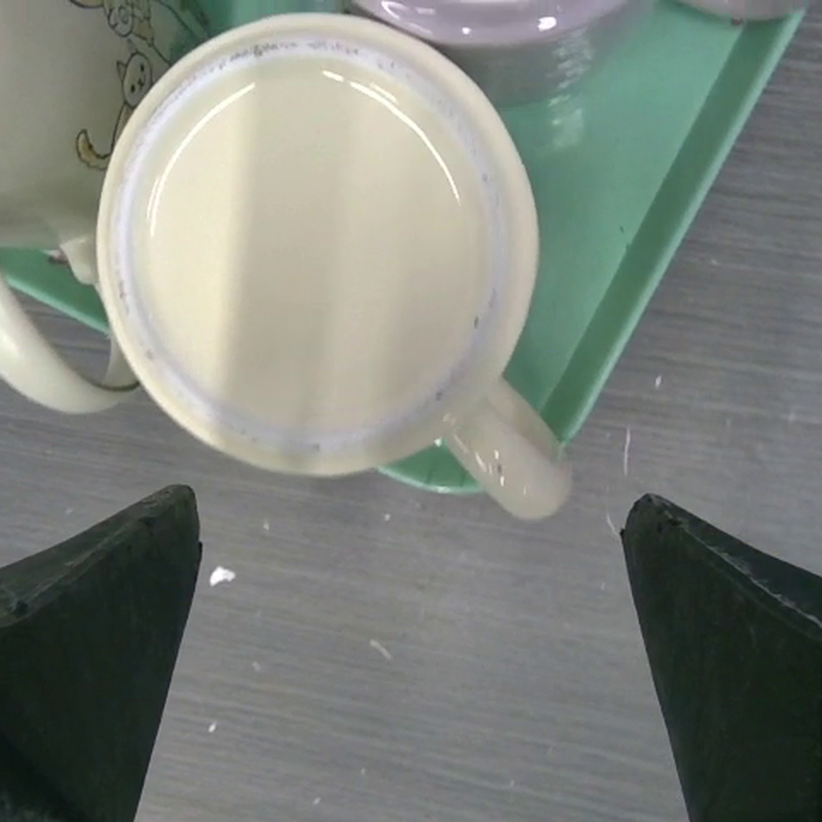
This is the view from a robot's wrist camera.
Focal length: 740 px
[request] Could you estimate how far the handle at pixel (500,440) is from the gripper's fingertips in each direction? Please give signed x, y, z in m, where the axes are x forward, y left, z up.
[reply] (0.027, -0.021, 0.013)
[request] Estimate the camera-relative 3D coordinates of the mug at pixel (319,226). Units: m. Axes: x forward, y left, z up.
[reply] (0.162, 0.023, 0.042)
